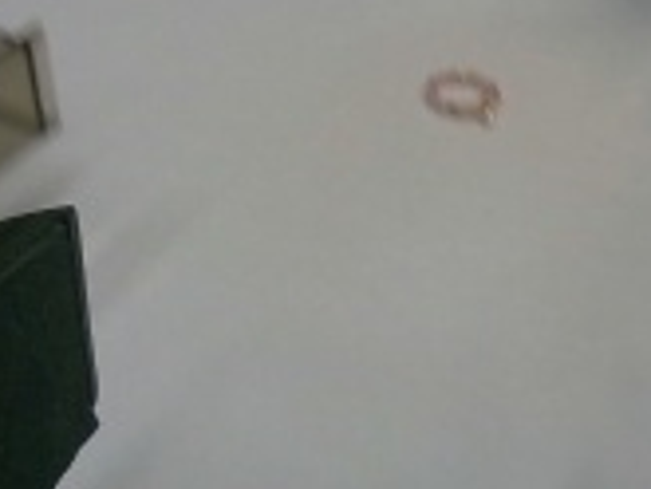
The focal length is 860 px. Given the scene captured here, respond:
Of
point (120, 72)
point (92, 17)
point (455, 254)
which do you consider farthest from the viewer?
point (92, 17)

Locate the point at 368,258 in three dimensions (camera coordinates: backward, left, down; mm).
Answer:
(-243, -13, 4)

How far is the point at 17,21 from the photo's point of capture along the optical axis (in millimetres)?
340

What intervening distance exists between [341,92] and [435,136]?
0.132 feet

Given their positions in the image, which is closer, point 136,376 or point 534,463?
point 534,463

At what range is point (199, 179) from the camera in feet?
0.884

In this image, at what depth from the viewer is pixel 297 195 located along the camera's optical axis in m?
0.263

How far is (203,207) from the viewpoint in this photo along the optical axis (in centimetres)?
25.9

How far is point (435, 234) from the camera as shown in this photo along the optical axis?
0.250 meters

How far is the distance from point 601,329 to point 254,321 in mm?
91

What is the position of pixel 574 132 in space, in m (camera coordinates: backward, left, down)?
(-0.287, -0.086, -0.039)

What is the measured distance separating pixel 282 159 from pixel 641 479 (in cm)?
14.5

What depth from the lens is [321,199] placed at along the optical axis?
26.2 cm

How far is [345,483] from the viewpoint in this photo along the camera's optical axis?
191 mm

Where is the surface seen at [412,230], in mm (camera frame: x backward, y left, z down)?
(-252, -26, -4)

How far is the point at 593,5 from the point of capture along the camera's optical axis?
1.161ft

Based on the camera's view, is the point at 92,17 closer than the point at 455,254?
No

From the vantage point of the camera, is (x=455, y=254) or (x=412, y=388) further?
(x=455, y=254)

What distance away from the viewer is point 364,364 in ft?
0.707

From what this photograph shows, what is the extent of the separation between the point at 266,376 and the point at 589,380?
0.080 metres

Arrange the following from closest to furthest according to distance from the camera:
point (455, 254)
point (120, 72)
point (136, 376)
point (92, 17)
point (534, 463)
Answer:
point (534, 463) → point (136, 376) → point (455, 254) → point (120, 72) → point (92, 17)

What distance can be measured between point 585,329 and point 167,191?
130 mm

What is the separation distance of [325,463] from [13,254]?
12.7 cm
